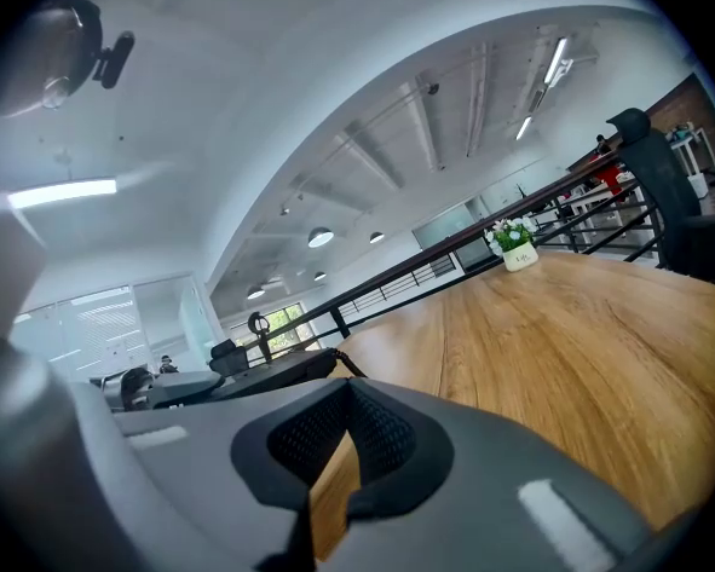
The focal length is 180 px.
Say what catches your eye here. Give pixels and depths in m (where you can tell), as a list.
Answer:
- plant [517,241]
- phone [261,376]: 0.185 m

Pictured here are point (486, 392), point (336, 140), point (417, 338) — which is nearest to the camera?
point (486, 392)

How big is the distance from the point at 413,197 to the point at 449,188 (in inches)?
36.92

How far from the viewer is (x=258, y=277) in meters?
4.347

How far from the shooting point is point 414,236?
4.680 meters

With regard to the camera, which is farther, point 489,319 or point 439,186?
point 439,186

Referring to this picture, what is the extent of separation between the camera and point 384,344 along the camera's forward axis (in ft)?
1.910

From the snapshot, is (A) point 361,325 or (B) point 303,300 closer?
(A) point 361,325

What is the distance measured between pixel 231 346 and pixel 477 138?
5.683 metres

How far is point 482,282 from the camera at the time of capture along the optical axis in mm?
653

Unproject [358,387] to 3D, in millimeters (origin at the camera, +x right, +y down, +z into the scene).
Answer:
(1, 56, 92)

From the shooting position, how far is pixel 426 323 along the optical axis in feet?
1.881

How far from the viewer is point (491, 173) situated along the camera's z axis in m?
3.442

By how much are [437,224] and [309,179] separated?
3442mm

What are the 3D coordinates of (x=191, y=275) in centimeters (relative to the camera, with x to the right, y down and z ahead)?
(-235.3, -16.6, 203.6)

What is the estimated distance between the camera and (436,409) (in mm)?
66

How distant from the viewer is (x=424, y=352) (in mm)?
406

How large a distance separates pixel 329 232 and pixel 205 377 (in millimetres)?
2940
